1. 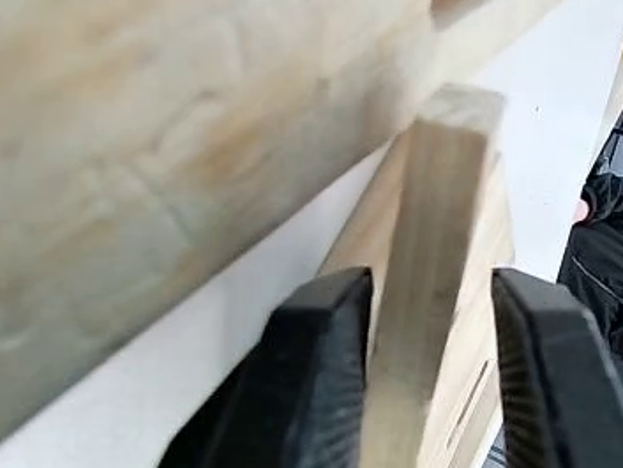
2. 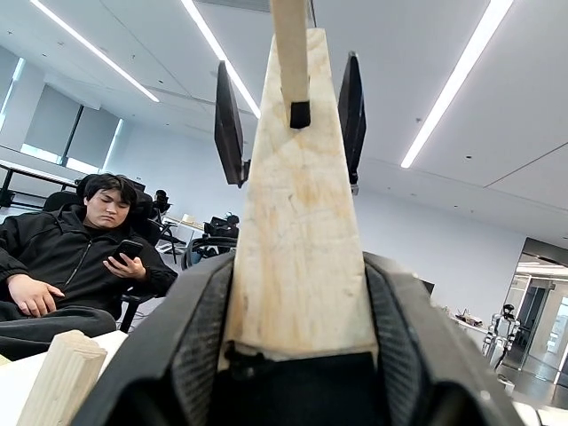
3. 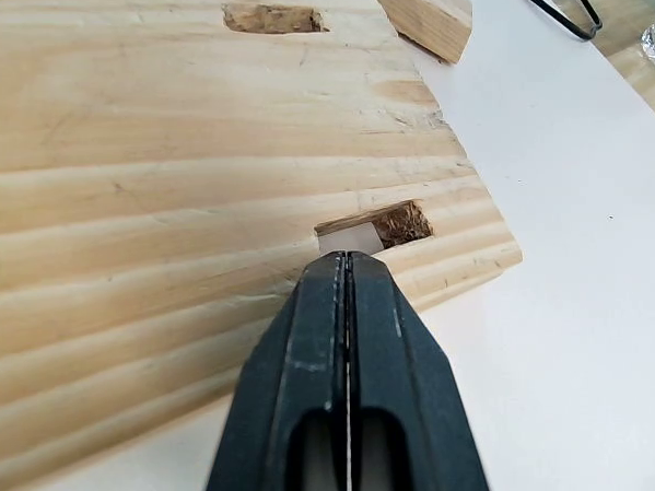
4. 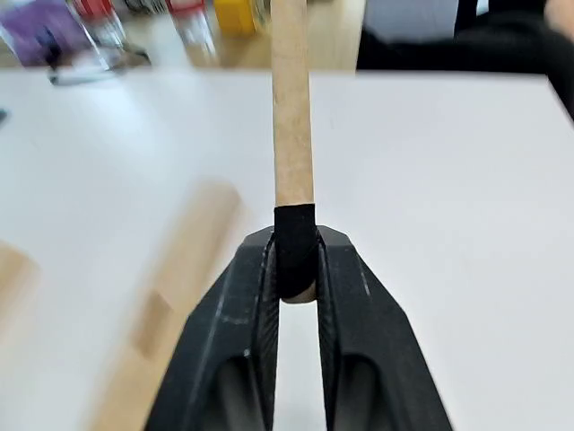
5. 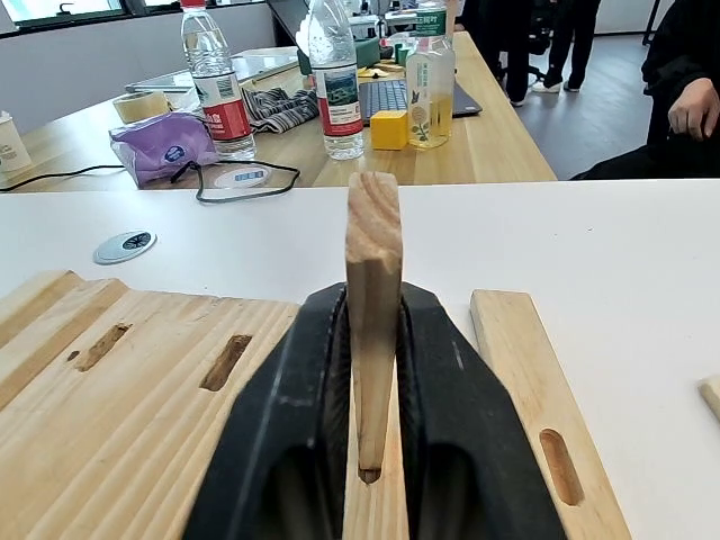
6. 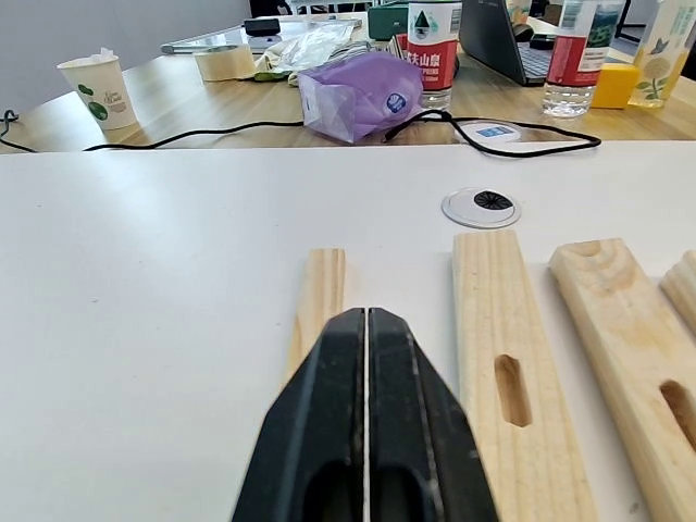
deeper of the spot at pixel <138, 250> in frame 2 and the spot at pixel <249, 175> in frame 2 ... spot at pixel <138, 250> in frame 2
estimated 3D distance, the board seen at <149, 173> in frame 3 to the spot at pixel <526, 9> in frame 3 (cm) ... 27.3
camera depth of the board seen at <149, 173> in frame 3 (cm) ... 9.5
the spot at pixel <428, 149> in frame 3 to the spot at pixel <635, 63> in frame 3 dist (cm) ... 30.5
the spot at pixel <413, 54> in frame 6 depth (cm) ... 42.0
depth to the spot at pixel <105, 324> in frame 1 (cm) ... 7.1
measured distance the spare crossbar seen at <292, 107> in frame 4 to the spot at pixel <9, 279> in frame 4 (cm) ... 25.6
